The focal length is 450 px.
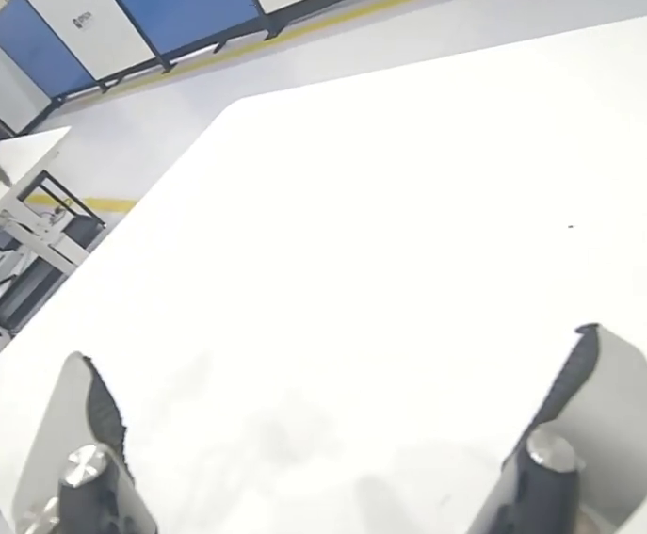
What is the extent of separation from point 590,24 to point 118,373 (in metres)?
1.73

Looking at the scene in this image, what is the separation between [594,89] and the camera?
337 millimetres

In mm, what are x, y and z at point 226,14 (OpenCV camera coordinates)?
(-609, -1589, 3035)

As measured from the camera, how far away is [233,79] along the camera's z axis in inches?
106.62

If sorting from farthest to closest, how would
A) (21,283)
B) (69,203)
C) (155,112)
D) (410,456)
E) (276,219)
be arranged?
1. (155,112)
2. (69,203)
3. (21,283)
4. (276,219)
5. (410,456)

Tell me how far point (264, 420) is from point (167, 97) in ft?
10.56

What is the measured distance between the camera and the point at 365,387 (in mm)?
250

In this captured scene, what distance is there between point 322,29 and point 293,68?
1.045 feet

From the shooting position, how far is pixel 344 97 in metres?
0.52

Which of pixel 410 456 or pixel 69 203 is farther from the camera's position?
pixel 69 203

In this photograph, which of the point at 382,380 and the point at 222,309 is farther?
the point at 222,309

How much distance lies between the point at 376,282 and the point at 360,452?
12.5cm

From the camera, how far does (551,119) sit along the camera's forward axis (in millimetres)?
337

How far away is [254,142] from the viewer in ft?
1.82

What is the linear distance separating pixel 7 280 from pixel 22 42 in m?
3.19

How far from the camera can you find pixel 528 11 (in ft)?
5.61

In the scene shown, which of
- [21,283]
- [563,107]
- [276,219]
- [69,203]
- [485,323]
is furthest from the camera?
[69,203]

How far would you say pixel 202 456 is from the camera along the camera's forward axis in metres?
0.27

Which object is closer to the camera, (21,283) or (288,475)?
(288,475)

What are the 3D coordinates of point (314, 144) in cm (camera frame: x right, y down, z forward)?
(-0.6, -12.6, 48.2)

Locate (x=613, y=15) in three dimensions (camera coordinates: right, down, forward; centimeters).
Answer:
(90.6, -75.9, 145.9)

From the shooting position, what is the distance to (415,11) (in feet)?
7.00

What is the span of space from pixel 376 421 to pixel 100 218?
2.43 m
